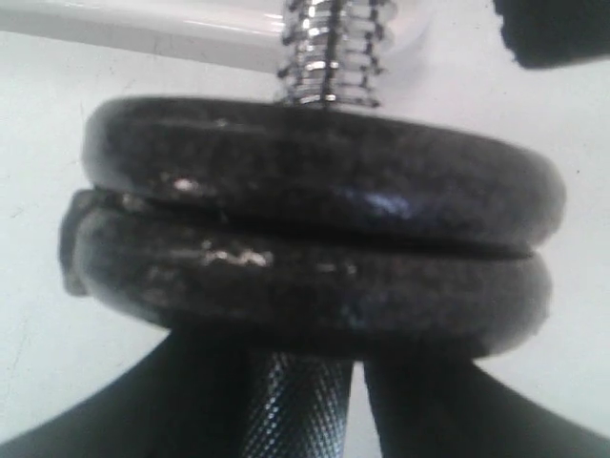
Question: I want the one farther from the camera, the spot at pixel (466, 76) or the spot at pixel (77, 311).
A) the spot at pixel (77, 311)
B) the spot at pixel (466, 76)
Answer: B

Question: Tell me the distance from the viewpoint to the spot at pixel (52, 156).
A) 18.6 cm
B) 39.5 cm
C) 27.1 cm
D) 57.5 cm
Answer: A

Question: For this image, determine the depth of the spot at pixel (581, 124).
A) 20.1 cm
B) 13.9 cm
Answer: A

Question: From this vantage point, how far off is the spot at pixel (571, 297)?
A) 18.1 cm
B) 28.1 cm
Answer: A

